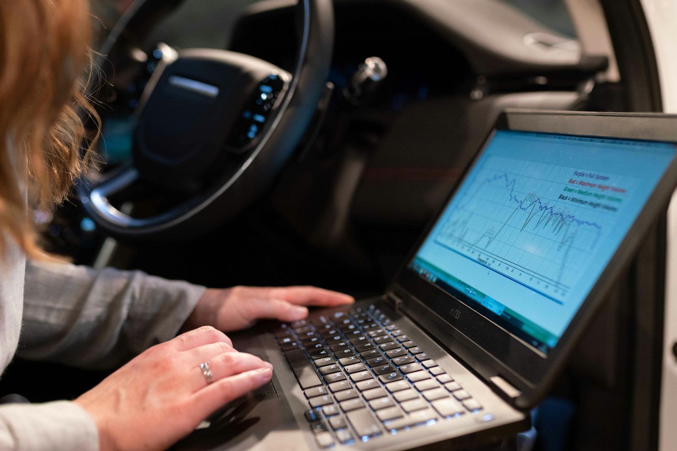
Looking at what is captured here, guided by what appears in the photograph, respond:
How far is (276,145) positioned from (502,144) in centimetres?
28

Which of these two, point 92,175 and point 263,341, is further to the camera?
point 92,175

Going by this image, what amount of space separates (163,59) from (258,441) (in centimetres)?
83

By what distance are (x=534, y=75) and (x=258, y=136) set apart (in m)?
0.47

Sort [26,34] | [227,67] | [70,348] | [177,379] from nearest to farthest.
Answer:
[26,34]
[177,379]
[70,348]
[227,67]

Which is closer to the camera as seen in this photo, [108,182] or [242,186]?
[242,186]

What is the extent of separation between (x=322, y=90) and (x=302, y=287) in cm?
28

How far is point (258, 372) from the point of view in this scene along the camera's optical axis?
1.44ft

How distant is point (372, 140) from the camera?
3.39 ft

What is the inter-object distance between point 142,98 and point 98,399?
72 cm

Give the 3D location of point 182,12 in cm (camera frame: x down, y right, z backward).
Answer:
(-99, -72, -253)

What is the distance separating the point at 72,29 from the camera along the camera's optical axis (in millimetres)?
372

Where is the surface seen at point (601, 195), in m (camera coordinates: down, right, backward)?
(-0.02, 0.21, -0.45)

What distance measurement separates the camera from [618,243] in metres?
0.41

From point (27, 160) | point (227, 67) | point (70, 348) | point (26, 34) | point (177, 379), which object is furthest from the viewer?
point (227, 67)

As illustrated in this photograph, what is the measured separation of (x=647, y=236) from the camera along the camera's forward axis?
1.27 ft

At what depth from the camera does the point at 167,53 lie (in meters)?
1.03

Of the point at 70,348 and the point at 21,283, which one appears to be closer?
the point at 21,283

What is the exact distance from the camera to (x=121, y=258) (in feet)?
3.52

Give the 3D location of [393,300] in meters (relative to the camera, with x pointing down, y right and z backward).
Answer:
(0.09, 0.06, -0.65)

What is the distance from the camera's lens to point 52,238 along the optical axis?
46.1 inches

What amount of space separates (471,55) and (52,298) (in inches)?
29.6

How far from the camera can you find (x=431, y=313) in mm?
570
